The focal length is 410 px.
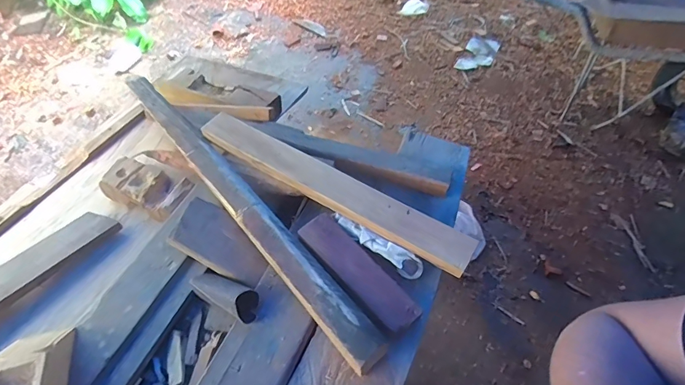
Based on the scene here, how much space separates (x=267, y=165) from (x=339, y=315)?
25.0 cm

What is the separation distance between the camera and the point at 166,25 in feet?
8.100

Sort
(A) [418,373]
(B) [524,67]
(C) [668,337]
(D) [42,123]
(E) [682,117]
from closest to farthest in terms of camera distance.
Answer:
(C) [668,337]
(A) [418,373]
(E) [682,117]
(D) [42,123]
(B) [524,67]

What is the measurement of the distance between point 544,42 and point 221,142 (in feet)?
6.795

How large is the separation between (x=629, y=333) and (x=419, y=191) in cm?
37.6

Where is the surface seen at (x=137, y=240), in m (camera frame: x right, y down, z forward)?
(-0.314, 0.074, 0.633)

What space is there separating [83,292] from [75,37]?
2.302 m

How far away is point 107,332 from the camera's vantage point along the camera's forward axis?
1.639 feet

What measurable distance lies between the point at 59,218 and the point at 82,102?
1.565 m

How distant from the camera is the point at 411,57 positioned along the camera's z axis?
2.100m

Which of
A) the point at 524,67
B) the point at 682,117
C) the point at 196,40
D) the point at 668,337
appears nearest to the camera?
the point at 668,337

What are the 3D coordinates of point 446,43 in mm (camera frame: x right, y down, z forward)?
(544, -783, 2171)

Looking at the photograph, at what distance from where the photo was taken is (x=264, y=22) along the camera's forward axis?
2.413 meters

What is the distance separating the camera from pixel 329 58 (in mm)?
2114

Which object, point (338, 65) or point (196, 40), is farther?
point (196, 40)

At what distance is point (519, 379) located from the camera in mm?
1076

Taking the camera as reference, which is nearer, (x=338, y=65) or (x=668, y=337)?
(x=668, y=337)

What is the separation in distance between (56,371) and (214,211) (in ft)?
0.813

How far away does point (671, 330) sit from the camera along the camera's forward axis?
0.256 m

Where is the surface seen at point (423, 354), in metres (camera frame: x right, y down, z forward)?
(0.222, 0.445, 1.136)

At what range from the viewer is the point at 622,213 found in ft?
4.708

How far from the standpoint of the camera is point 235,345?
0.492 m

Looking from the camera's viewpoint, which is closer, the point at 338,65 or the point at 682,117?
the point at 682,117
